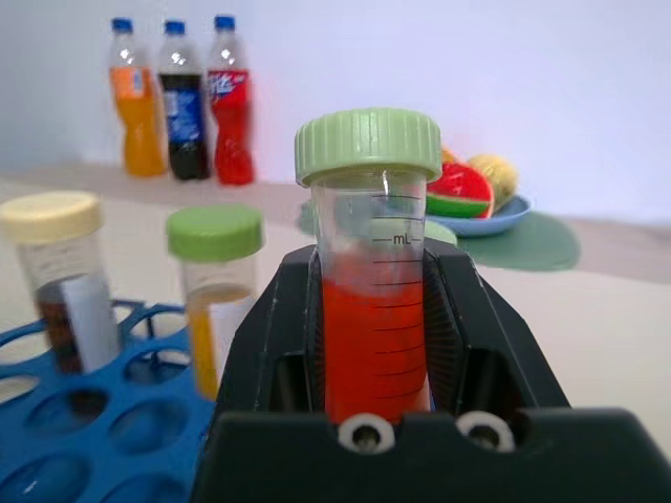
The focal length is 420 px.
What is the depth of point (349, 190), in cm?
8.4
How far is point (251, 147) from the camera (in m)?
0.706
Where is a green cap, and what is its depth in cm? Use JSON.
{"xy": [352, 138], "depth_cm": 7.9}
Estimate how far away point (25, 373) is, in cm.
17.8
